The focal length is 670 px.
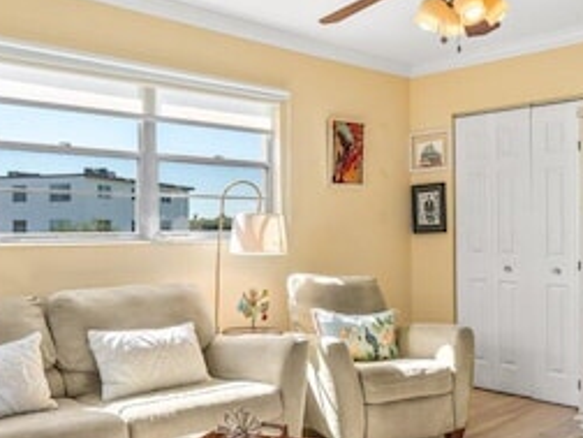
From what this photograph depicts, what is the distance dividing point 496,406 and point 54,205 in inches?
121

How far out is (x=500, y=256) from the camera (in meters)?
4.79

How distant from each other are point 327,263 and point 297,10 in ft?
5.62

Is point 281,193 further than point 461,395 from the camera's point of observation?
Yes

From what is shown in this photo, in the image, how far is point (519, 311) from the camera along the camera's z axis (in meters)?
4.70

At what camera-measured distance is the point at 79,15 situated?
358cm

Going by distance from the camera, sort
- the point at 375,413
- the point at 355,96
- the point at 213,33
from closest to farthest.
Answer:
the point at 375,413 → the point at 213,33 → the point at 355,96

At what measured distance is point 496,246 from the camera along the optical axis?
481cm

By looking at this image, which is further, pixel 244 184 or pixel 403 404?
pixel 244 184

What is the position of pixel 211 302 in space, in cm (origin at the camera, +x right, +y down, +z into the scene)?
(-48, 51, 410)

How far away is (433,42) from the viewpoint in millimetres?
4687

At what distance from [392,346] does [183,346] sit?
1.27 m

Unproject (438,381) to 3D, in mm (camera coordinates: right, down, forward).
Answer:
(780, 860, 3544)

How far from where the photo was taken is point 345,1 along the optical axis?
3.90 meters

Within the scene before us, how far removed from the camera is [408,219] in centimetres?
536

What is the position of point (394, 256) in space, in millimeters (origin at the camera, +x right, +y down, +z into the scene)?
(806, 292, 5238)

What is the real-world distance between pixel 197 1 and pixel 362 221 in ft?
6.50

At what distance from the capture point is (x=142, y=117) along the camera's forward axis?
3858 millimetres

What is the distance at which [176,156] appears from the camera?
13.2ft

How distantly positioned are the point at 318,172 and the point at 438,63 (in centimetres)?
135

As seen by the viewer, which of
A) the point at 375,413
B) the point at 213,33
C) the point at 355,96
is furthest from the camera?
the point at 355,96

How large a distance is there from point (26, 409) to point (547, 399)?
337 cm
